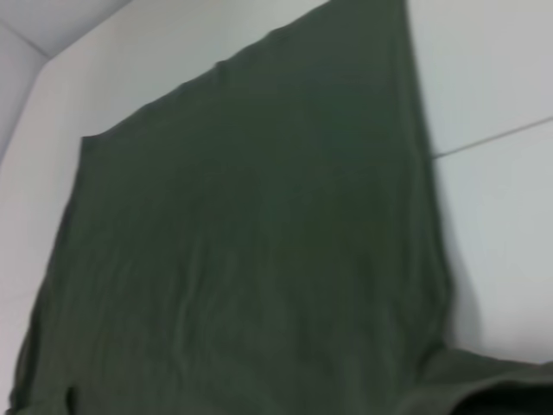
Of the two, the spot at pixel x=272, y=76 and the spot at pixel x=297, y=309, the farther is the spot at pixel x=272, y=76.
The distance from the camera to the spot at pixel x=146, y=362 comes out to 482 millimeters.
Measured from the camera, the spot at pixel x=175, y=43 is 791 millimeters away.
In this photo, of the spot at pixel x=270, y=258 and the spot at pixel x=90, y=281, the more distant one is the spot at pixel x=90, y=281.
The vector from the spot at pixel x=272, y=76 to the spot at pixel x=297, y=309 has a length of 291 millimeters.
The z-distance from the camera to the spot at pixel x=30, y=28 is 1102 millimeters.
